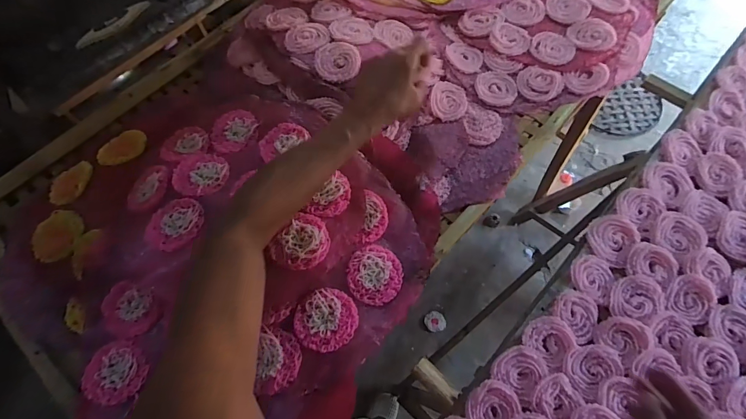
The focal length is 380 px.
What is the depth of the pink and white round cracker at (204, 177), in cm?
55.6
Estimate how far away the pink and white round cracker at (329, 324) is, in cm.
48.9
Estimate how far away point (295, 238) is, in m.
0.49
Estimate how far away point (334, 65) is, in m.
0.62
